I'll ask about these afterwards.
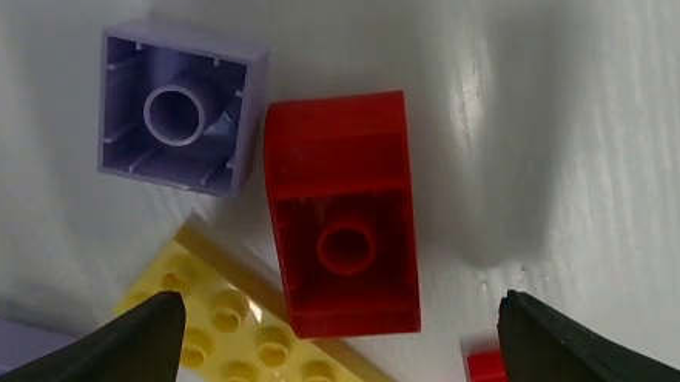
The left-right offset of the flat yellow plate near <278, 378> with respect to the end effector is 0.7 inches to the left.
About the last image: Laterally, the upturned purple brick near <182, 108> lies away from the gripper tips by 1.3 inches to the left.
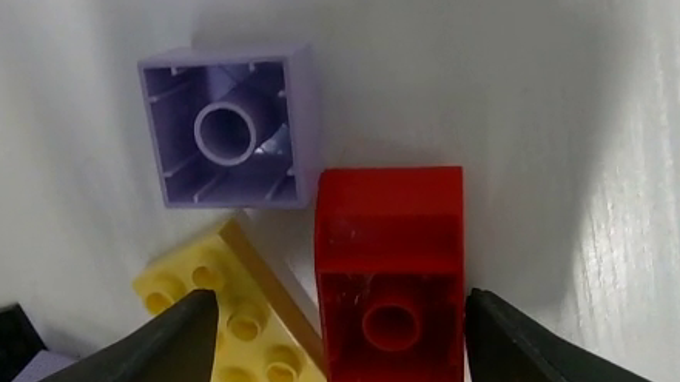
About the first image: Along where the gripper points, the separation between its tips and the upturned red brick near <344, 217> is 0.3 inches.
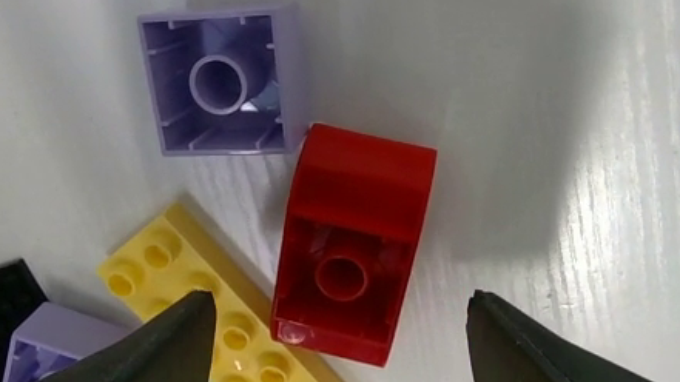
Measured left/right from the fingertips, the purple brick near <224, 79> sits 1.0 inches to the left.
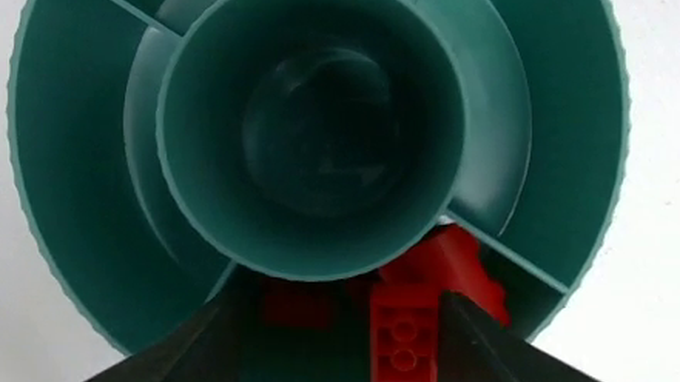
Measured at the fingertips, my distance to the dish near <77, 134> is 3.6 inches.
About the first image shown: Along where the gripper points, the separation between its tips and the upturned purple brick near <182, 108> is 0.9 inches.
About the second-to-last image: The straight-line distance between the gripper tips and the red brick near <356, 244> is 0.6 inches.
